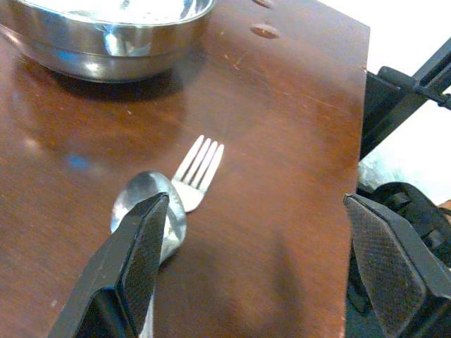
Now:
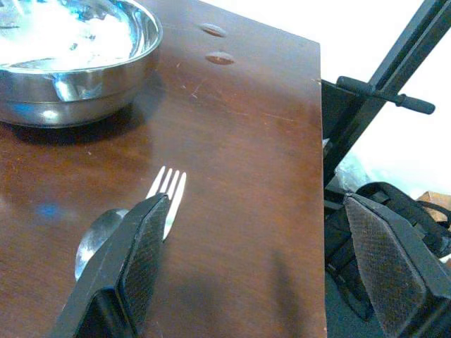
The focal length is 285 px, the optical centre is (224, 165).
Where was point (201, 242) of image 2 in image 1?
[230, 216]
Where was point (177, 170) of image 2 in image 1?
[215, 141]
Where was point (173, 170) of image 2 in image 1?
[211, 141]
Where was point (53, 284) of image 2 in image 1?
[89, 235]
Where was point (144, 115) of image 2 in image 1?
[184, 81]
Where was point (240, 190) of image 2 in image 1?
[273, 170]
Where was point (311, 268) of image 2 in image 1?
[335, 259]
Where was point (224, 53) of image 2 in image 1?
[270, 26]
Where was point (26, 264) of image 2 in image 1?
[65, 211]
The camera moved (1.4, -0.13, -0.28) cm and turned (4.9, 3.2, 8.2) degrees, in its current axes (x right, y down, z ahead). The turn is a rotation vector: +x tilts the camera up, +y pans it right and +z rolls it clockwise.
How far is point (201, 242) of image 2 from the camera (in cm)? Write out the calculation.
In image 1: (230, 216)
Lens distortion: small
With the camera's turn undone = (230, 216) rotated by (-4.9, -3.2, -8.2) degrees = (223, 241)
Disparity in x = 223 − 201 = 22 px
Pixels from centre = 223 − 224 = -1 px
Depth = (focal length × move right − pixels from centre × move ahead) / disparity = (285 × 1.4 − (-1) × (-0.28)) / 22 = (399 − 0.28) / 22 = 398.72 / 22 = 18.1 cm
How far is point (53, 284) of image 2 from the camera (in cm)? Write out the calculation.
In image 1: (89, 235)
Lens distortion: small
With the camera's turn undone = (89, 235) rotated by (-4.9, -3.2, -8.2) degrees = (79, 285)
Disparity in x = 79 − 53 = 26 px
Pixels from centre = 79 − 224 = -145 px
Depth = (focal length × move right − pixels from centre × move ahead) / disparity = (285 × 1.4 − (-145) × (-0.28)) / 26 = (399 − 40.6) / 26 = 358.4 / 26 = 13.8 cm
